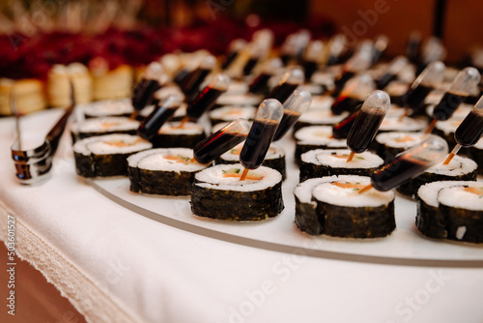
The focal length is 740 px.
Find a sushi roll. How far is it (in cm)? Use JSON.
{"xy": [344, 208], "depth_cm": 35.6}
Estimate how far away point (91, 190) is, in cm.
44.3
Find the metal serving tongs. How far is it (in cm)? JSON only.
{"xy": [40, 154], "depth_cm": 44.9}
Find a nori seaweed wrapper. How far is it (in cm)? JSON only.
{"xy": [236, 198], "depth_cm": 38.1}
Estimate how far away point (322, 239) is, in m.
0.362
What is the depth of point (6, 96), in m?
0.601
